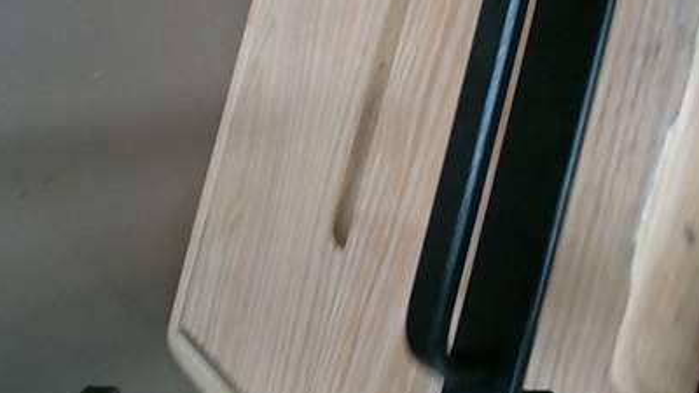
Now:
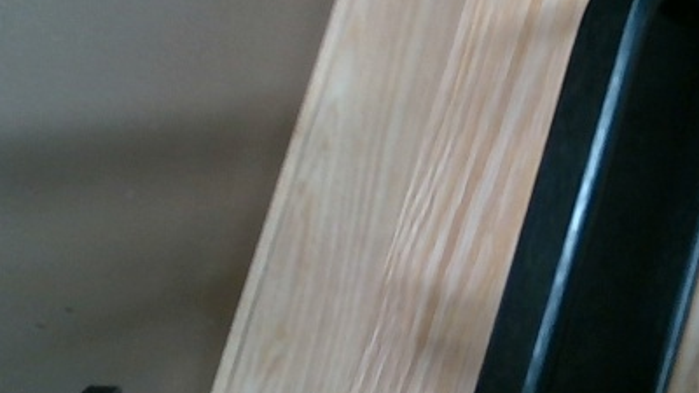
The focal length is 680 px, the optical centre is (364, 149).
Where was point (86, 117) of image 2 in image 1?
[51, 2]
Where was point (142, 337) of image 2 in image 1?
[117, 207]
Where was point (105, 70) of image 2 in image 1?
out of view
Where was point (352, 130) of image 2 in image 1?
[293, 7]
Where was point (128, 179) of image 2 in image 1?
[94, 60]
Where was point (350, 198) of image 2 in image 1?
[293, 65]
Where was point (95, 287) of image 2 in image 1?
[70, 159]
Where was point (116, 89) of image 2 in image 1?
out of view
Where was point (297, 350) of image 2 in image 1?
[254, 204]
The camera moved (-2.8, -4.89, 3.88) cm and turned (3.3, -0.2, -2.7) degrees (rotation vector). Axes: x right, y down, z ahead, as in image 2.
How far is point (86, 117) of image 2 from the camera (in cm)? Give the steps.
In image 1: (51, 2)
Lens distortion: small
Corrected for the turn = (51, 2) rotated by (-3.3, 0.2, 2.7) degrees = (64, 28)
Shift in y = 28 - 117 = -89 px
Pixels from centre = 28 - 149 = -121 px
Depth = (focal length * move down - pixels from centre * move ahead) / shift = (680 * (-4.89) - (-121) * 3.88) / (-89) = (-3325.2 - (-469.48)) / (-89) = -2855.72 / (-89) = 32.1 cm
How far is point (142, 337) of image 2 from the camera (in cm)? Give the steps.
In image 1: (117, 207)
Lens distortion: small
Corrected for the turn = (117, 207) rotated by (-3.3, 0.2, 2.7) degrees = (115, 235)
Shift in y = 235 - 337 = -102 px
Pixels from centre = 235 - 149 = 86 px
Depth = (focal length * move down - pixels from centre * move ahead) / shift = (680 * (-4.89) - 86 * 3.88) / (-102) = (-3325.2 - 333.68) / (-102) = -3658.88 / (-102) = 35.9 cm
